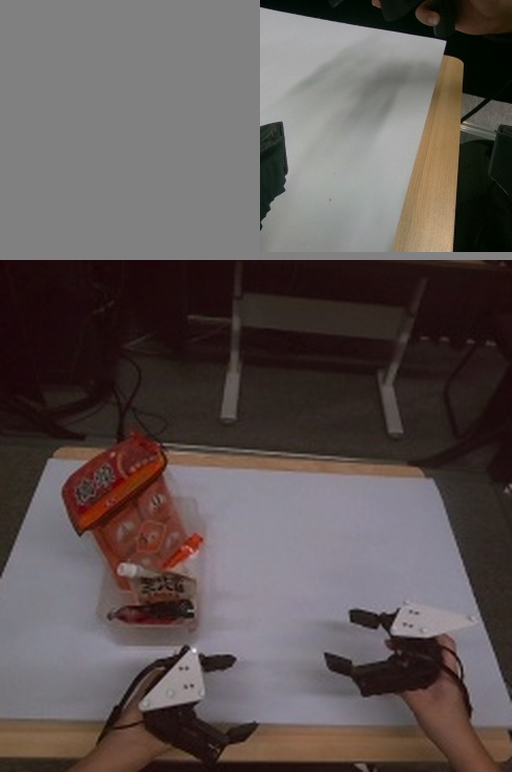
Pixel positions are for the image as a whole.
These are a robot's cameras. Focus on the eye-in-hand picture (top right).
Input: Give me the range from the camera to the wooden edge strip at (x=430, y=158). Tell me briefly.
Output: I'd estimate 23.7 centimetres.
Input: From this vantage point, how far off is the white sheet at (x=276, y=79)? Tell me briefly.
Output: Approximately 28.2 centimetres.
Input: For the log: distance between the white sheet at (x=276, y=79) and the wooden edge strip at (x=430, y=158)? Tell me briefly.
Output: Looks like 21.3 centimetres.
Input: From this vantage point, how far off is the surface at (x=437, y=218)? Tell me briefly.
Output: It's about 18.6 centimetres away.
Input: Depth of the surface at (x=354, y=67) from the viewer? Tell me briefly.
Output: It's 33.1 centimetres away.
